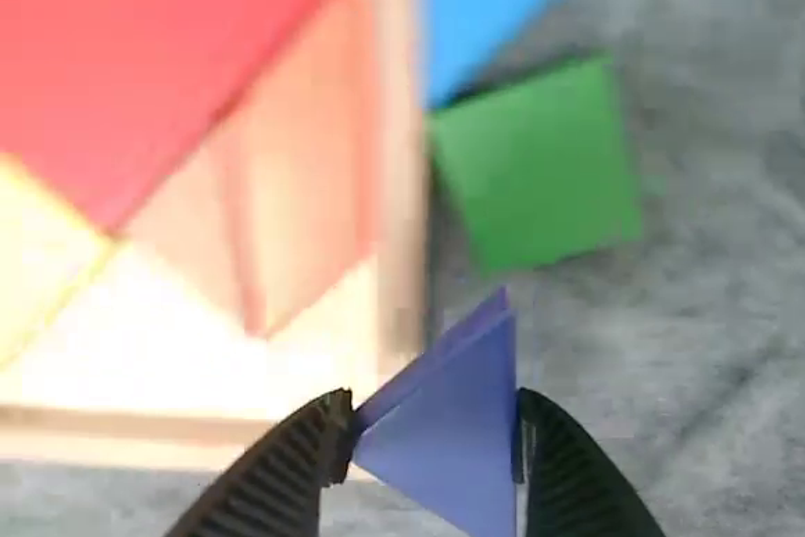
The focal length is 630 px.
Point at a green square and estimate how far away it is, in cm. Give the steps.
Position in the image: (532, 158)
Opposite edges: (451, 194), (624, 144)
Apparent size = √((624 - 451)² + (194 - 144)²) = 180 px
Real size ≈ 3.5 cm
Depth = focal length × real size / apparent size = 630 × 3.5 / 180 = 12.2 cm
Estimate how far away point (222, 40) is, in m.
0.114
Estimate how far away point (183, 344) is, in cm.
15.4
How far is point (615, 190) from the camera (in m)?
0.126
